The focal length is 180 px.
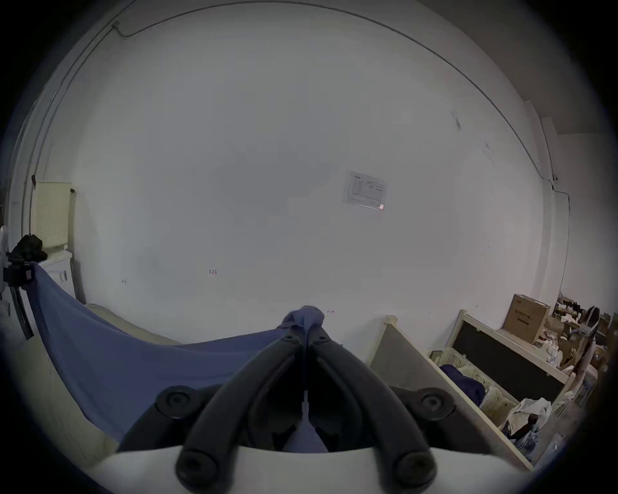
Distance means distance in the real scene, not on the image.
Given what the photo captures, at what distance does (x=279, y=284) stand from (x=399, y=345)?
645 millimetres

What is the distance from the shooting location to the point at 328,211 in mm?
822

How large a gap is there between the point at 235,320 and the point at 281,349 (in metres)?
0.883

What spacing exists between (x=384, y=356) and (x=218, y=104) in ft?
5.078

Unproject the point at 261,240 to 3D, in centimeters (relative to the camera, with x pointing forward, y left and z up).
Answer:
(79.5, 21.0, 3.3)

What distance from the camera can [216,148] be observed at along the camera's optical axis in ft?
2.295

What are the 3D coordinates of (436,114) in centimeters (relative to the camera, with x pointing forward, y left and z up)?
(83.1, -88.2, 92.4)

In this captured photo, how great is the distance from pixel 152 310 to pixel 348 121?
147.2 cm

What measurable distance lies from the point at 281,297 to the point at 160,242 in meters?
0.677

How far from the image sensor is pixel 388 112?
2.584 feet

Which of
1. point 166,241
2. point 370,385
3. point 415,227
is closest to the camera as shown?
point 370,385

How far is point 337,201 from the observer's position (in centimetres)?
82.1

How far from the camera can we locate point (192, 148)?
67.8 centimetres

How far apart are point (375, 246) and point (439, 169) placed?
0.687 metres

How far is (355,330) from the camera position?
3.076ft

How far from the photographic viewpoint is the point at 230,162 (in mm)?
723

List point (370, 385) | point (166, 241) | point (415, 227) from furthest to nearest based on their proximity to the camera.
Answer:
1. point (415, 227)
2. point (166, 241)
3. point (370, 385)

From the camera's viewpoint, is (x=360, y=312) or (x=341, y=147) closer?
(x=341, y=147)

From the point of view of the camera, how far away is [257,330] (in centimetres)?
85.0

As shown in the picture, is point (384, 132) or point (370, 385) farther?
point (384, 132)

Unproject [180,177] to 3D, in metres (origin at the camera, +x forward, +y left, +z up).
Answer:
(0.691, 0.611, 0.333)

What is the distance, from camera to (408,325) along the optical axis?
1.002 metres

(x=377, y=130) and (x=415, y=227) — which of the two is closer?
(x=377, y=130)
